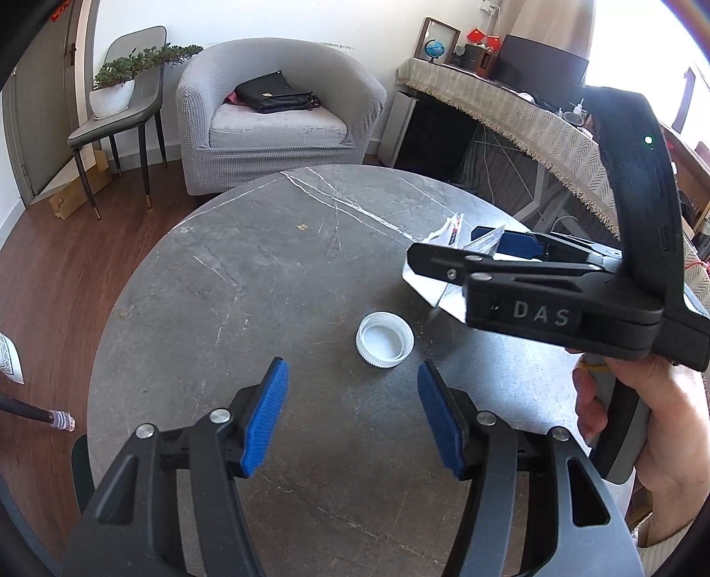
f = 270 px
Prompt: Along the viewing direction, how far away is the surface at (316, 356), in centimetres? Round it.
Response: Its depth is about 14 cm.

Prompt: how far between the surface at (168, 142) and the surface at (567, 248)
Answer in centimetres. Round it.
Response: The distance is about 165 cm.

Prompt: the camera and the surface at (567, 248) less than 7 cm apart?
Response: No.

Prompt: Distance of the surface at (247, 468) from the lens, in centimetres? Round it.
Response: The surface at (247, 468) sits about 6 cm away.

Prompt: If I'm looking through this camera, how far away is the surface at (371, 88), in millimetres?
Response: I'd estimate 724 mm.

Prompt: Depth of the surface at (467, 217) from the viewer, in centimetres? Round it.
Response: Its depth is about 27 cm.

